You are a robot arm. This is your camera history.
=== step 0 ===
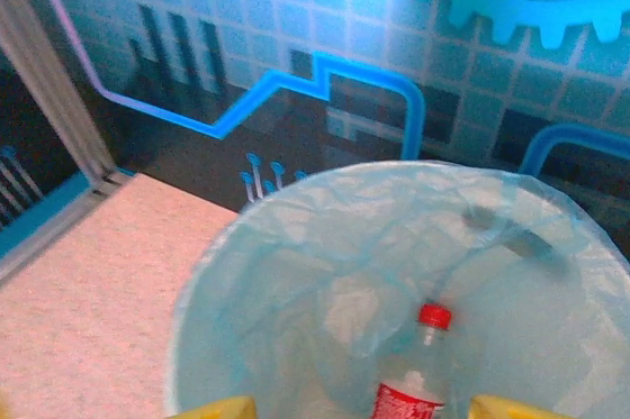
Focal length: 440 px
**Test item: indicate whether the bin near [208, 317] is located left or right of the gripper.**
left

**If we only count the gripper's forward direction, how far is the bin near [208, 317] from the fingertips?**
13.6 cm

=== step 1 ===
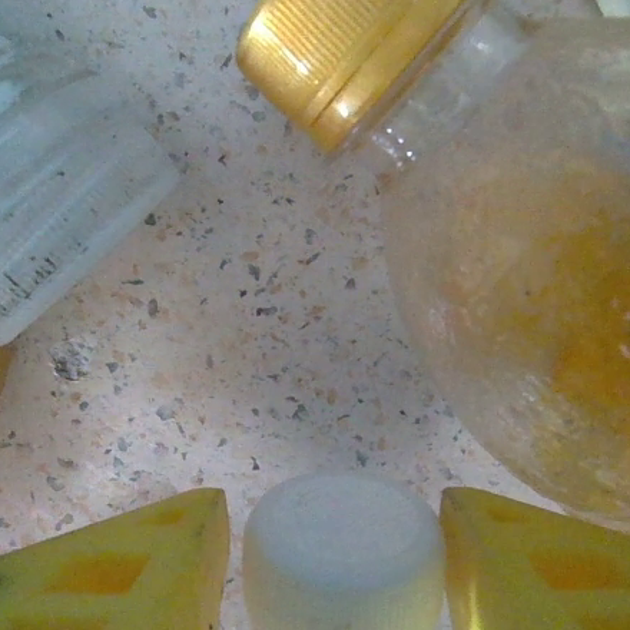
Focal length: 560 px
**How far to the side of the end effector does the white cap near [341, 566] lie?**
right by 0.1 cm

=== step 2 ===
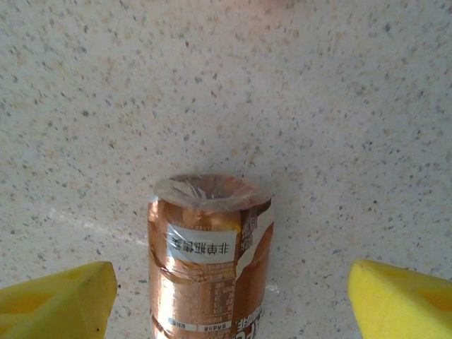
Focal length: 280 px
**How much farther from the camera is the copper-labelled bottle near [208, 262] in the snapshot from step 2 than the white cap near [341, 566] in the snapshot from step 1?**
3.0 cm

